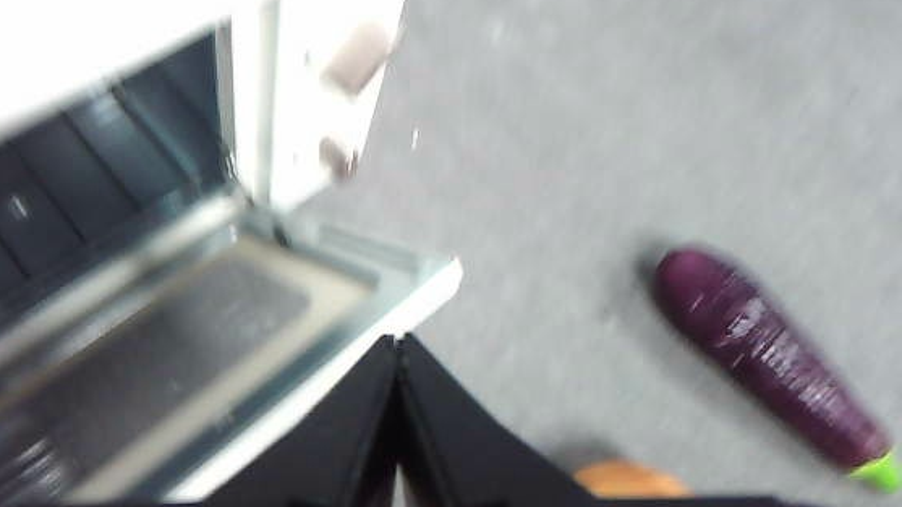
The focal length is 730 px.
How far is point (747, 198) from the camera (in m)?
0.471
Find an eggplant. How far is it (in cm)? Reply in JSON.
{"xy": [771, 360], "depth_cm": 39.3}
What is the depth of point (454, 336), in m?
0.398
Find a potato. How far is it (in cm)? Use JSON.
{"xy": [630, 478], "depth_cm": 33.6}
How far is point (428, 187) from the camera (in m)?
0.434
